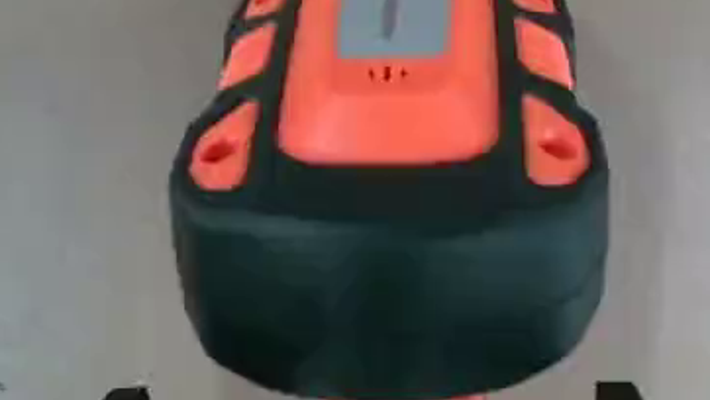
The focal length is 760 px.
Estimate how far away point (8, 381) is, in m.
0.205
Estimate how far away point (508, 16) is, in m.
0.140
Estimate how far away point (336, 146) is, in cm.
11.2
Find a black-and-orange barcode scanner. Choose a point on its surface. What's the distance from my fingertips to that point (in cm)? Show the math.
Where the fingertips would meet: at (380, 391), depth ≈ 15.6 cm
Black-and-orange barcode scanner: at (387, 165), depth ≈ 11.0 cm
Ahead = object depth - fingertip depth = 11.0 - 15.6 = -4.6 cm
Right of the fingertips ≈ 0.3 cm
Down from the fingertips ≈ -4.9 cm
Distance = √(ahead² + right² + down²) = √((-4.6)² + 0.3² + (-4.9)²) = 6.7 cm
